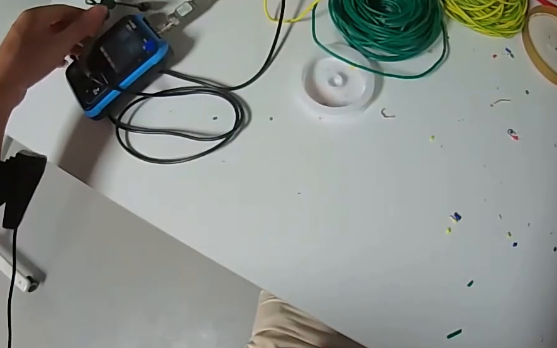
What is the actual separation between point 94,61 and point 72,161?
0.10 metres

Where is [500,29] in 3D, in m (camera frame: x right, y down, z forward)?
(0.204, -0.134, 0.290)

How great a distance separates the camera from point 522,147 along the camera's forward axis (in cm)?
28.2

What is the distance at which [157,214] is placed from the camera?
0.32m

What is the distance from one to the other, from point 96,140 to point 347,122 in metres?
0.23

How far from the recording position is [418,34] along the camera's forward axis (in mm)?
297

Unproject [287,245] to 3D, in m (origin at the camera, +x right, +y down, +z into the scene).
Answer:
(0.007, 0.055, 0.295)

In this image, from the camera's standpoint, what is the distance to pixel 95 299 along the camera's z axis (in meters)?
1.08

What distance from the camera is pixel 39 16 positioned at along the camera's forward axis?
29.8 centimetres

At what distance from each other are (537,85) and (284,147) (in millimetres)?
244

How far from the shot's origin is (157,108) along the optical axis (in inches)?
13.46

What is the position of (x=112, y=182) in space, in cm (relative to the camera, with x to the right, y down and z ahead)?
(-15.1, 0.6, 33.1)

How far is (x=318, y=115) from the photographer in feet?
1.04

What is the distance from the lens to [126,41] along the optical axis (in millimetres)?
332

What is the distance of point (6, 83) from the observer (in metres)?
0.25
